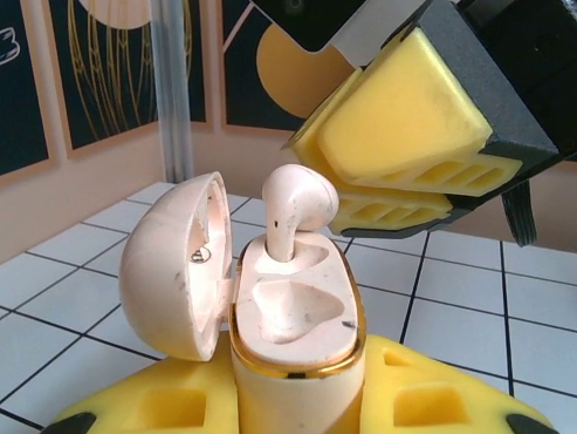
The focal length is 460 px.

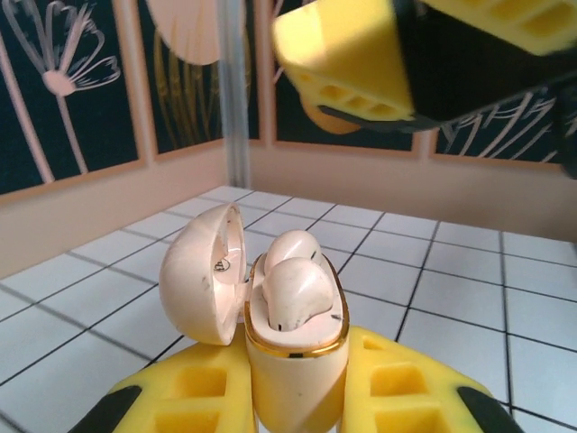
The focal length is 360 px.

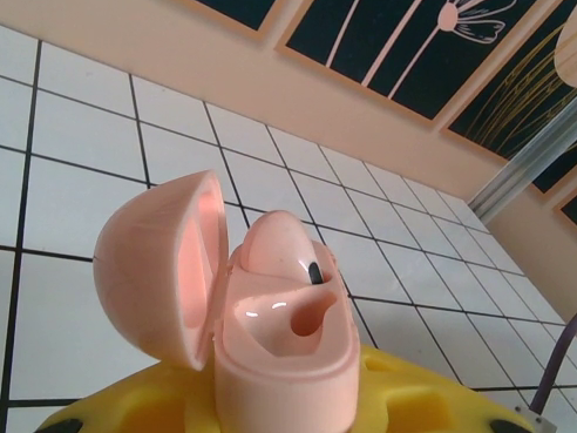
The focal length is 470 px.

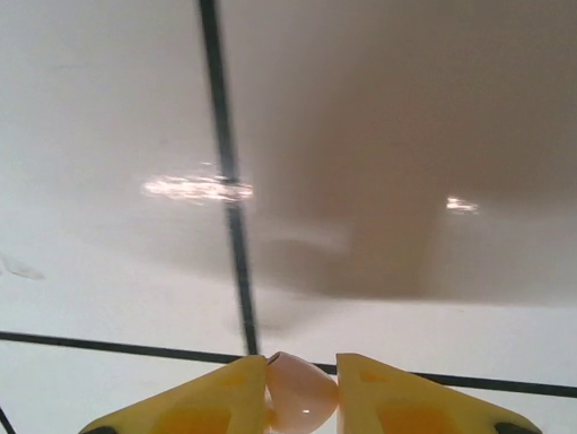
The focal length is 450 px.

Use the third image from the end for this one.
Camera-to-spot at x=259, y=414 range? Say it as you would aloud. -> Seventy-four millimetres
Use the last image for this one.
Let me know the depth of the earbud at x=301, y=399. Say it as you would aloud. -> Ninety millimetres
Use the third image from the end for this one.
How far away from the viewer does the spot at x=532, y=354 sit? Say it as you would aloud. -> Three hundred forty-two millimetres
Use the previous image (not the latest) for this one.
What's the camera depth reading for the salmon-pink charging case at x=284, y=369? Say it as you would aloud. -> Sixty-three millimetres
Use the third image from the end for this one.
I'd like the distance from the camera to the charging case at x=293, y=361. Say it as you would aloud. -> Sixty-four millimetres
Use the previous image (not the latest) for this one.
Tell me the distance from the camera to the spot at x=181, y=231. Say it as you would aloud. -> Seventy-one millimetres
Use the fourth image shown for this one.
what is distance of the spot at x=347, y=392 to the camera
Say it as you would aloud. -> Seventy-three millimetres
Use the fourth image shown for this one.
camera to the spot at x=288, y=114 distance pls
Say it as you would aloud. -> Eighty-seven millimetres
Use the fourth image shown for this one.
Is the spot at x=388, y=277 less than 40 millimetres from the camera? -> No
